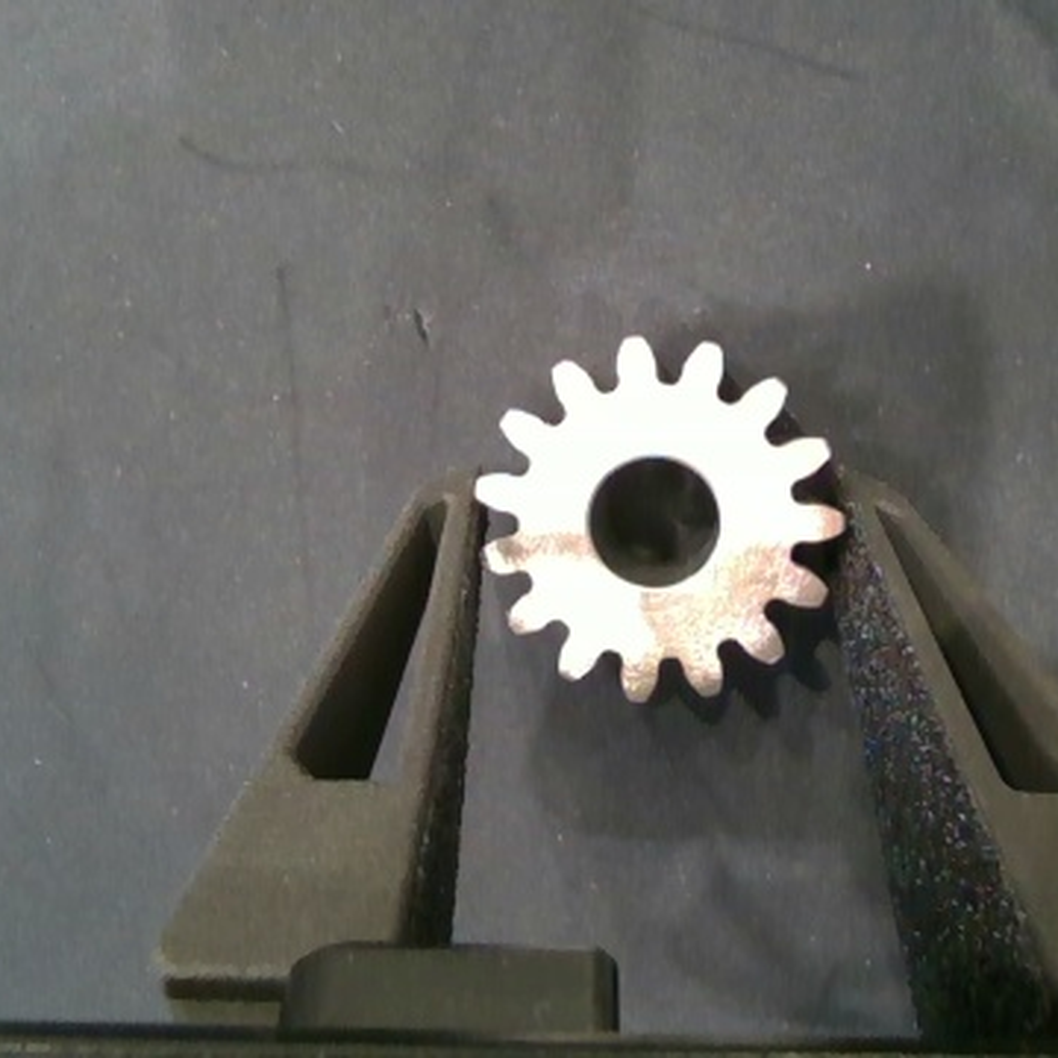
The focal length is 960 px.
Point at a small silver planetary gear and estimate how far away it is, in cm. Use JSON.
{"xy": [695, 577], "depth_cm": 11.2}
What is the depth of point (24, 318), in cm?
14.1
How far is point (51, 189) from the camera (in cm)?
13.8
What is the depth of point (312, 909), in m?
0.067
